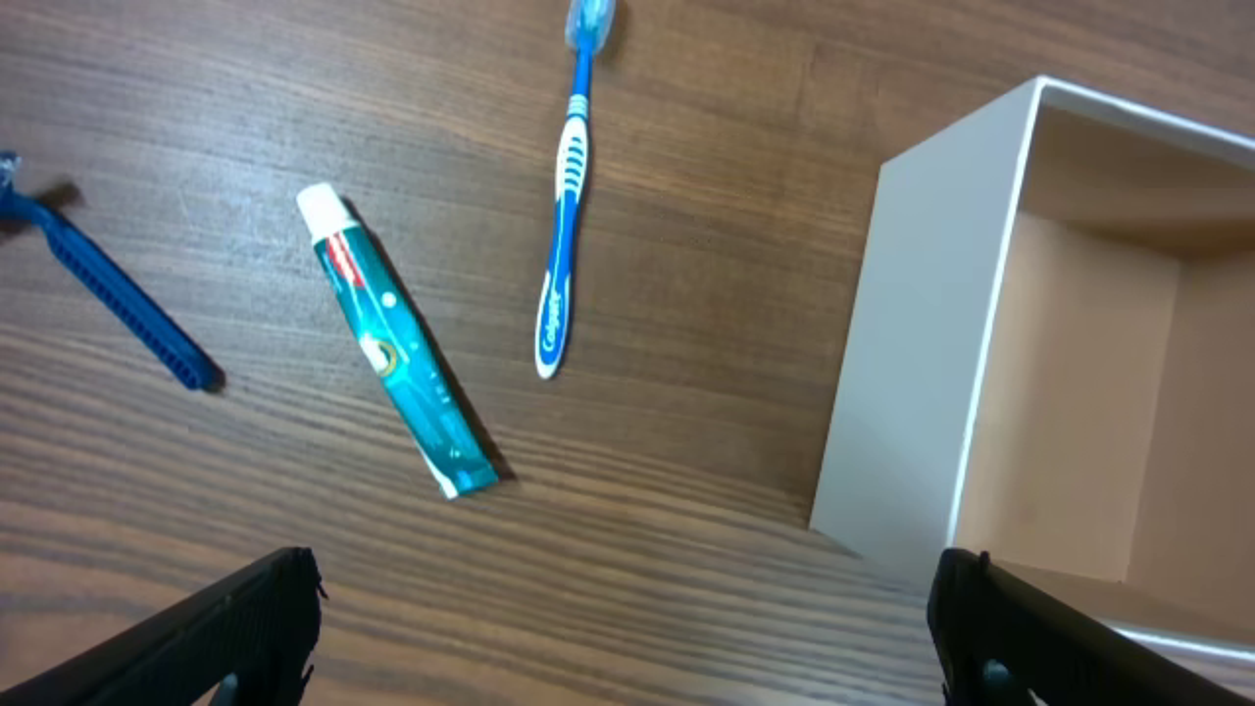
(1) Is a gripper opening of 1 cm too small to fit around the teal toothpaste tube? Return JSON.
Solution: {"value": true}
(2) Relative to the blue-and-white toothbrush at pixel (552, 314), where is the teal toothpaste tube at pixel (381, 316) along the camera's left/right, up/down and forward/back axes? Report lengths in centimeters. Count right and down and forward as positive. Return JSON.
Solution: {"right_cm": -7, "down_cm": 0, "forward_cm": -2}
